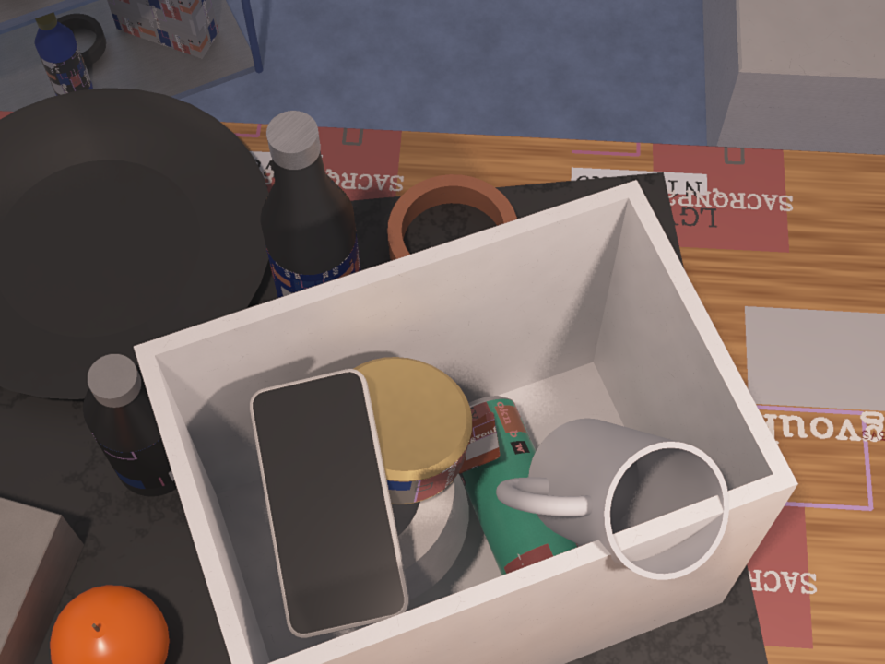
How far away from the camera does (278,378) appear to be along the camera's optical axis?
2.679ft

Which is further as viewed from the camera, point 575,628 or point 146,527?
point 146,527

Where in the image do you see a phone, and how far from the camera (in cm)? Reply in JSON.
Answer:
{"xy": [328, 503], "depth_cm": 75.4}

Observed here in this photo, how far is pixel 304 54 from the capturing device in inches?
89.22

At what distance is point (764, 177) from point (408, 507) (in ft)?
1.254

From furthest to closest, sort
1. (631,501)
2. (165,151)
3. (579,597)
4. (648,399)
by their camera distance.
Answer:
(165,151) > (648,399) > (631,501) > (579,597)

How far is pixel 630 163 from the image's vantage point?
1.058 metres

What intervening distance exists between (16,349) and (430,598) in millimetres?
347

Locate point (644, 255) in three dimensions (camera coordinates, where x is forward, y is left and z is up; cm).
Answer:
(78.9, -11.7, 4.4)

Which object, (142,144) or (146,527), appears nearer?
(146,527)

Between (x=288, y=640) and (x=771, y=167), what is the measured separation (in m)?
0.512

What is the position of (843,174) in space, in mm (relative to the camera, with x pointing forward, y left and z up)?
(1052, -310, 121)

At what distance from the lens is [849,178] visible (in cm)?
105.0

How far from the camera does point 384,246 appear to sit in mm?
1024

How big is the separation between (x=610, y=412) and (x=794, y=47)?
3.745 ft

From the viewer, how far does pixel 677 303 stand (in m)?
0.762

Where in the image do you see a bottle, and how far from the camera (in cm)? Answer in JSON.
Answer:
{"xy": [127, 426], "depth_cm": 84.3}

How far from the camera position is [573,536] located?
730 millimetres

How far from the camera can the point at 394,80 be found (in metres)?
2.241
